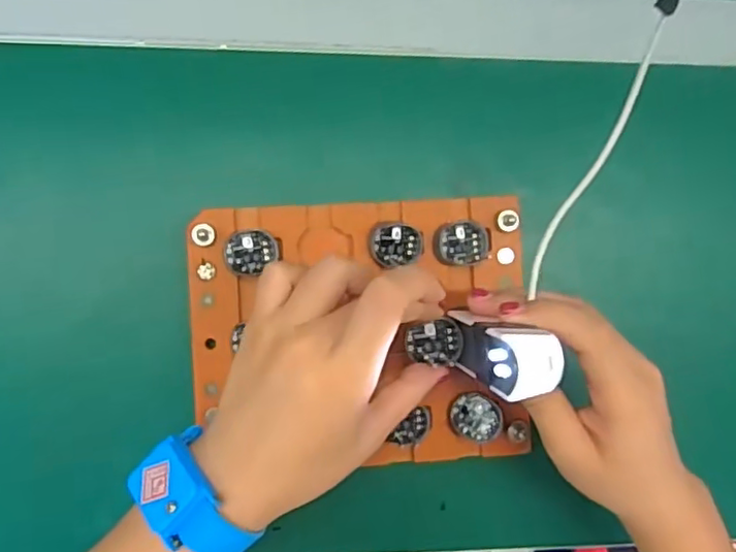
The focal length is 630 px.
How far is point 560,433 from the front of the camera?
30.0 centimetres

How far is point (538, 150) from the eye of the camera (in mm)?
381

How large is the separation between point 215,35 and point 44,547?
0.994 ft

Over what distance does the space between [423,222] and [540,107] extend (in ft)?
0.329

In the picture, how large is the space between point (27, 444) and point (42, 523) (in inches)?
1.76

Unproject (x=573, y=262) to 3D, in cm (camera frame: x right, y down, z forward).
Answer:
(12.1, -0.8, 37.6)

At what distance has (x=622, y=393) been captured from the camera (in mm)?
277

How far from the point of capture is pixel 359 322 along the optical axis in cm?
24.7

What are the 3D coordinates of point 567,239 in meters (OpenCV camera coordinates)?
(0.117, -0.021, 0.374)

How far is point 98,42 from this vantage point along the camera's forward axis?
0.345 meters

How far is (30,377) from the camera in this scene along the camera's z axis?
355mm

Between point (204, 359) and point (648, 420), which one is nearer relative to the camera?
point (648, 420)

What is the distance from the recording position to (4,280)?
350 mm

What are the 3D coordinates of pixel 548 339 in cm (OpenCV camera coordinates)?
(7.2, 2.6, 25.5)

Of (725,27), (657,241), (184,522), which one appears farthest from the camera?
(725,27)

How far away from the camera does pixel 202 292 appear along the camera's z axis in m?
0.343

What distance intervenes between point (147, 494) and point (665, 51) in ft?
1.865

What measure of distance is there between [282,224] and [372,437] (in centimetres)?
13.3

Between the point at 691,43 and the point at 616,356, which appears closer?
the point at 616,356

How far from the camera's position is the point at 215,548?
25.8 centimetres

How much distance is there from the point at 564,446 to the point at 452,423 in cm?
7.7

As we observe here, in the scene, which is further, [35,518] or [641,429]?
[35,518]

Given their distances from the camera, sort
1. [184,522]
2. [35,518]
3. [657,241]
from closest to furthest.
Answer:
1. [184,522]
2. [35,518]
3. [657,241]
